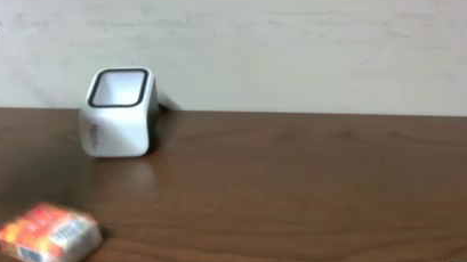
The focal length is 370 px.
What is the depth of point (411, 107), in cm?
57.8
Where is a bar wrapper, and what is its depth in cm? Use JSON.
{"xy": [50, 237], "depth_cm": 31.2}
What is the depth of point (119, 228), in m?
0.366
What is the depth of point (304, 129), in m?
0.547
